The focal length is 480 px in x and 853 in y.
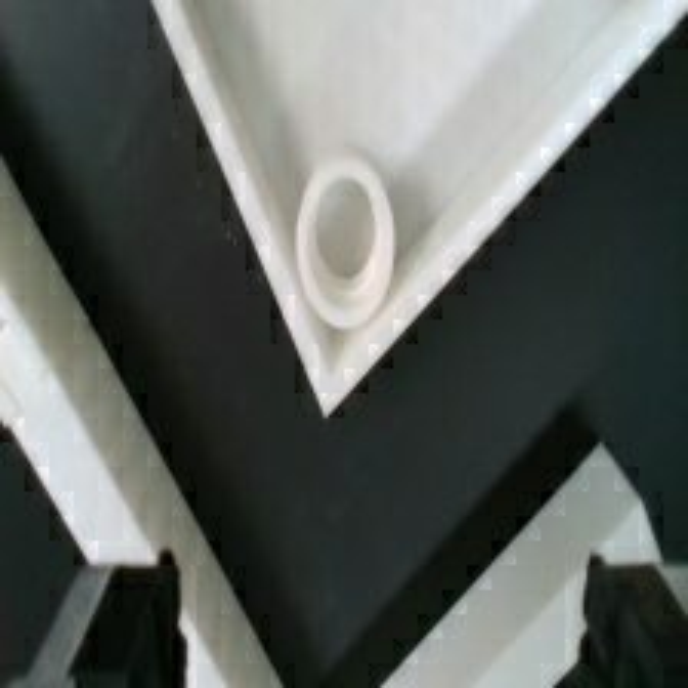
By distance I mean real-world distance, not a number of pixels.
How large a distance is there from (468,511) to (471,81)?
0.328ft

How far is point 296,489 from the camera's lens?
205mm

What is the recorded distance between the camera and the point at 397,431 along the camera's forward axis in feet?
0.66

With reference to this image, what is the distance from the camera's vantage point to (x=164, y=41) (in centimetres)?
17.4

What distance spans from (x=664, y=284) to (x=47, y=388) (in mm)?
232

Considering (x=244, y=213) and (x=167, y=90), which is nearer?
(x=244, y=213)

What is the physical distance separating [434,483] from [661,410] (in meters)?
0.10

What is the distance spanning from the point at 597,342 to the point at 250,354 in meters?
0.14

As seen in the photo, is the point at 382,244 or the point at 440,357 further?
the point at 440,357

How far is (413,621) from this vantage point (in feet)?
0.71

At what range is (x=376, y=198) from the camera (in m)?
0.16

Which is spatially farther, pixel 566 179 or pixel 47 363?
pixel 566 179

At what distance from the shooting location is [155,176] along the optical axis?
182mm

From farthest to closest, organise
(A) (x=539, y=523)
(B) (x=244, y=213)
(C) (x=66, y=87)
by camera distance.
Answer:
(A) (x=539, y=523)
(C) (x=66, y=87)
(B) (x=244, y=213)

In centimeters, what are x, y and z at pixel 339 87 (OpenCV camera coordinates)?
(-0.3, -5.1, 17.6)

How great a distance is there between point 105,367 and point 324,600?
105mm

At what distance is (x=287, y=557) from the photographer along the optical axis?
21.0 cm

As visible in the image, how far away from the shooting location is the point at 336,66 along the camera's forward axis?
0.17 m

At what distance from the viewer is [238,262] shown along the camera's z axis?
0.19m

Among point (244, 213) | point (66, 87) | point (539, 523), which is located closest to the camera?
point (244, 213)

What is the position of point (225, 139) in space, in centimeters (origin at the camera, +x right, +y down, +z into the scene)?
(-3.9, -3.5, 15.2)

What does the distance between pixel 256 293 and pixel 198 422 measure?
4.0cm

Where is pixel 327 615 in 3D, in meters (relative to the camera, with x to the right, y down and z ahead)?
(-0.010, 0.069, 0.216)
